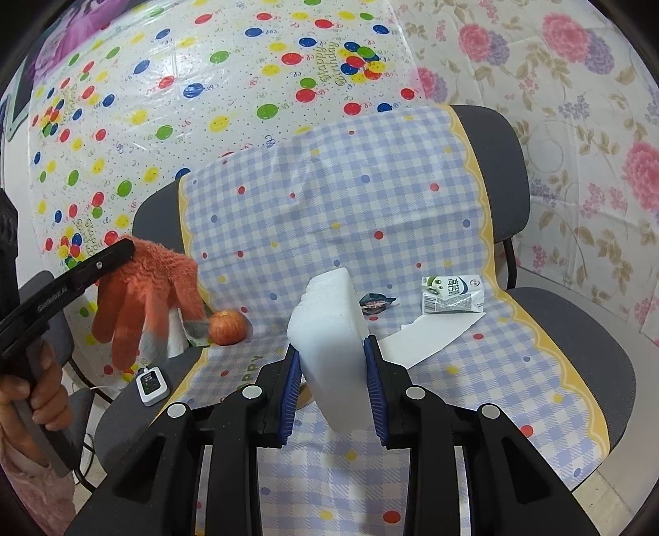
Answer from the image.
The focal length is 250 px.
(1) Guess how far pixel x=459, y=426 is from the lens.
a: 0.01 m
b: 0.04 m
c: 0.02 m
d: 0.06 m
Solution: d
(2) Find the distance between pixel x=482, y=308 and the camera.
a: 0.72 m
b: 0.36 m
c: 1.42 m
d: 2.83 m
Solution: b
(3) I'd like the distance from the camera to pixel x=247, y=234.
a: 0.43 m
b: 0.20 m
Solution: a
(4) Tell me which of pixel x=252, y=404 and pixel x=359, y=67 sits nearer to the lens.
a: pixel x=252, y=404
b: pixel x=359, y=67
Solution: a
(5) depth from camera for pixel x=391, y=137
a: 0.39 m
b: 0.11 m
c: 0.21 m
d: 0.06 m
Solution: a
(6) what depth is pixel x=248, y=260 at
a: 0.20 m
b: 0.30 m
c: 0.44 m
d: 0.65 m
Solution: c
